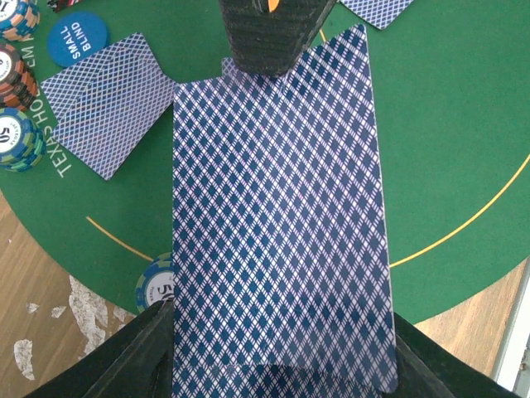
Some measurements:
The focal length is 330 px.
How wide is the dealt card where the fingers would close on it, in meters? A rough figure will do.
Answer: approx. 0.08 metres
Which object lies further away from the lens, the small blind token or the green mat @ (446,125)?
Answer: the small blind token
